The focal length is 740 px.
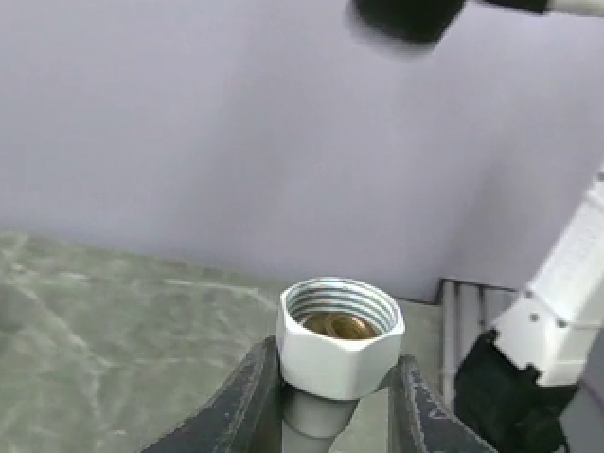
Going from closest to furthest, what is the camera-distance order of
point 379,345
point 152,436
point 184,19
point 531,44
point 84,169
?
point 379,345 → point 152,436 → point 531,44 → point 184,19 → point 84,169

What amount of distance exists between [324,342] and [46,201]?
0.84m

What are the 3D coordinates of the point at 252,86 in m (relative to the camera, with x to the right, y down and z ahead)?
(-0.049, -0.145, 0.794)

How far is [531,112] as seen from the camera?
75.7 centimetres

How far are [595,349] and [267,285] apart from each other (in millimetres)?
377

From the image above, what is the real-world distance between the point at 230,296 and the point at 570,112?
41.2 centimetres

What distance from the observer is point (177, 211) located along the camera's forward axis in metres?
0.89

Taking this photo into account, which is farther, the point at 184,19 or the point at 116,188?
the point at 116,188

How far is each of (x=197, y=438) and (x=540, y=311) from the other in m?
0.47

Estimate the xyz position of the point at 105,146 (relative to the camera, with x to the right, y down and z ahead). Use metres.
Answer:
(-0.218, -0.087, 0.860)

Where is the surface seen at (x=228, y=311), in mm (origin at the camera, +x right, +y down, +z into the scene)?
(-78, 92, 802)

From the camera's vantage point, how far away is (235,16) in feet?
2.49

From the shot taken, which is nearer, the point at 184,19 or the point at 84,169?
the point at 184,19

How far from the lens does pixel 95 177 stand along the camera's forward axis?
0.88 metres

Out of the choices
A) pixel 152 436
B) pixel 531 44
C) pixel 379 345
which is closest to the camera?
pixel 379 345

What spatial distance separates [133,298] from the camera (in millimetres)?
806

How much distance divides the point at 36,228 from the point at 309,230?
335 mm

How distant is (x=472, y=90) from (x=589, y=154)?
0.482 ft

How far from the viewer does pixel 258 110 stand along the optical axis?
806 mm

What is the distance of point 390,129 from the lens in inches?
31.22

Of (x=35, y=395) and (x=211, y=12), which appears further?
(x=211, y=12)

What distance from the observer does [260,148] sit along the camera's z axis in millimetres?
828

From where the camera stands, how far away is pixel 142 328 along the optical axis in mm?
765
